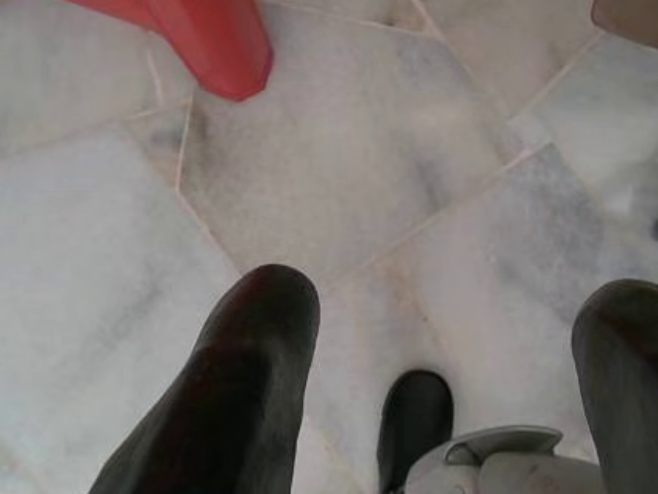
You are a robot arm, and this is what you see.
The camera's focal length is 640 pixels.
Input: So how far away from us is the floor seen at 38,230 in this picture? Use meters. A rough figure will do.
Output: 0.69 m
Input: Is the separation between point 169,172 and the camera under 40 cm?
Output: nope
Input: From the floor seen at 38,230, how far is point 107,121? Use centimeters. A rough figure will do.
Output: 13 cm
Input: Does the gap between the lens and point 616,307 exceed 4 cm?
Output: yep
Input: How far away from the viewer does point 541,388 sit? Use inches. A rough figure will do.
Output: 25 in
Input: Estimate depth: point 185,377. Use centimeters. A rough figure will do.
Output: 7 cm
